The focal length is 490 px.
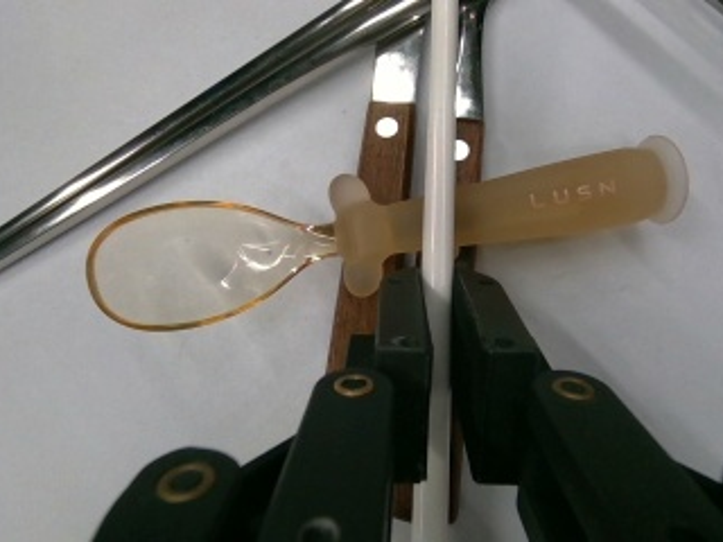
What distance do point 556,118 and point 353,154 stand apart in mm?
58

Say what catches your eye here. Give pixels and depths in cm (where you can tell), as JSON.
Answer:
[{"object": "white chopstick", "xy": [434, 125]}, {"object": "translucent silicone spoon", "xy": [394, 231], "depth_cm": 10.9}]

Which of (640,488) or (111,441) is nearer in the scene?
(640,488)

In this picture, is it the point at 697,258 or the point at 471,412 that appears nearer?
the point at 471,412

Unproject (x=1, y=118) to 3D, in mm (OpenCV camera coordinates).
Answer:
(-108, -46, 152)

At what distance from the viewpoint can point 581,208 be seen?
0.349 ft

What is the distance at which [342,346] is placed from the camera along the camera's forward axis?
0.334 ft

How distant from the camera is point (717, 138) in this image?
127mm

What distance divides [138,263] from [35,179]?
0.071 meters

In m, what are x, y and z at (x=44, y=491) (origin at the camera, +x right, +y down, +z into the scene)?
(-0.077, 0.054, 0.123)

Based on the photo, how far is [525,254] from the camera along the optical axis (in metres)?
0.126

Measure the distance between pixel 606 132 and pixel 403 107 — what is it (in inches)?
2.23

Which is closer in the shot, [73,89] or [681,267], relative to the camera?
[681,267]

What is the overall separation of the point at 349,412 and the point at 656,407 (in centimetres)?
8.9

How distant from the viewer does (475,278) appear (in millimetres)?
93

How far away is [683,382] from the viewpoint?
0.376ft

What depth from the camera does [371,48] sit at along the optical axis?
5.64 inches

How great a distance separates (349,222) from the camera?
0.355 ft
